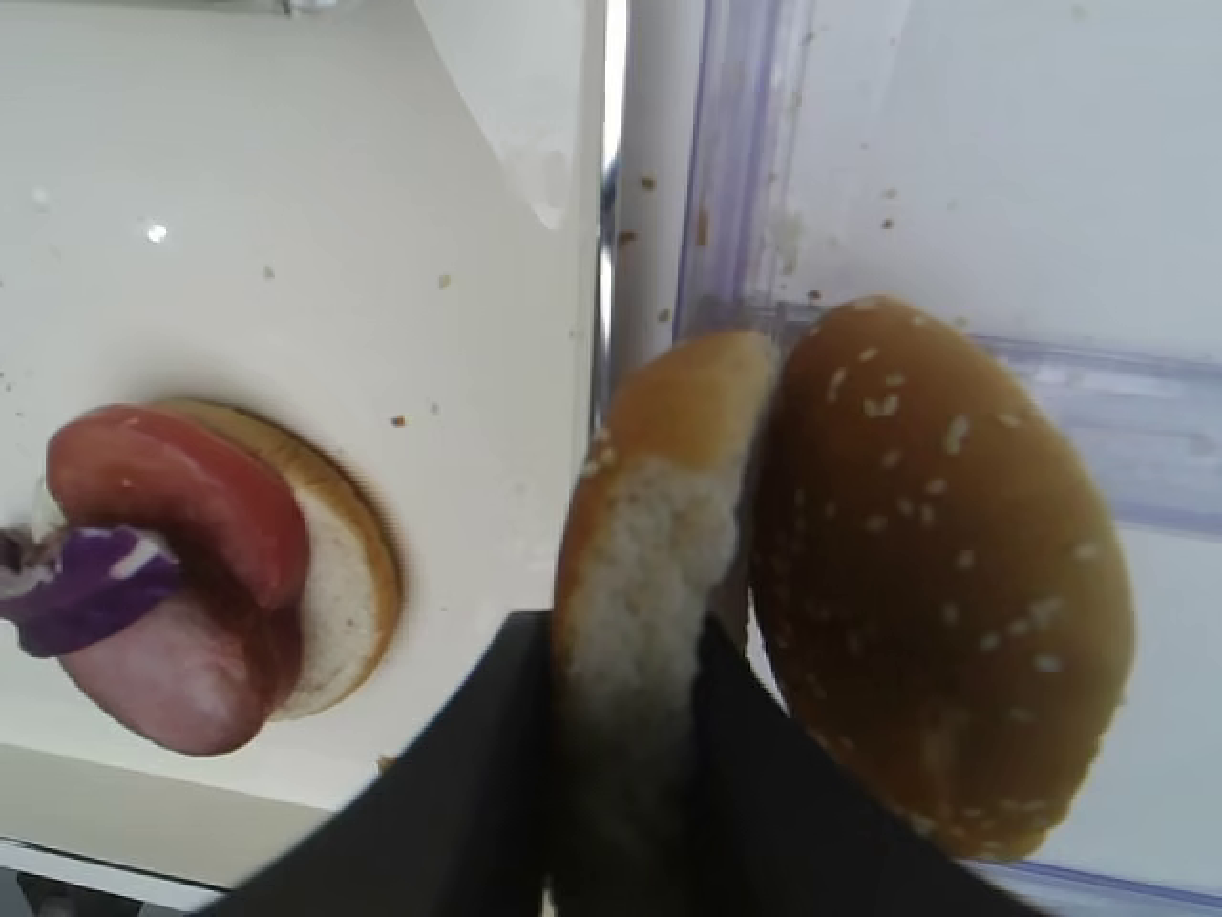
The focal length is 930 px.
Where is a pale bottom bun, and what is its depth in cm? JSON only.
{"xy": [652, 533], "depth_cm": 9.0}
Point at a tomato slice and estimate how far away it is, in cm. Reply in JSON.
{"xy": [125, 467], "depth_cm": 19.2}
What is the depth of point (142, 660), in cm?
20.7
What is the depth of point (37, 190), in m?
0.195
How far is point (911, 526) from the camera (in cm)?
10.6
